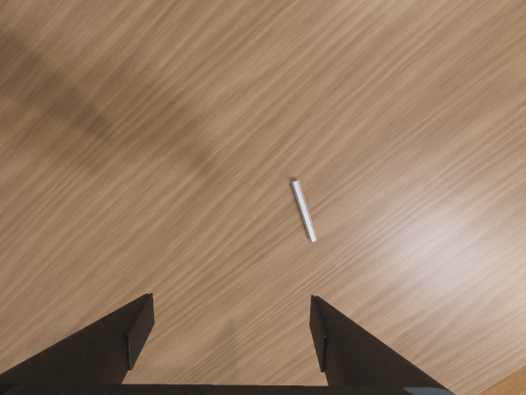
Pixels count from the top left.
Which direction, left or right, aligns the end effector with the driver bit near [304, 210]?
Right

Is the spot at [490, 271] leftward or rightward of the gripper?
Right

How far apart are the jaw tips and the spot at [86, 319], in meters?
0.198 meters

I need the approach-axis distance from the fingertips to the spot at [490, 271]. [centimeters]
10.9 centimeters

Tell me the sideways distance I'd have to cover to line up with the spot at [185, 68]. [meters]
Left: 0.038 meters

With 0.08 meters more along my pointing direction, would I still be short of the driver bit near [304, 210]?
Yes

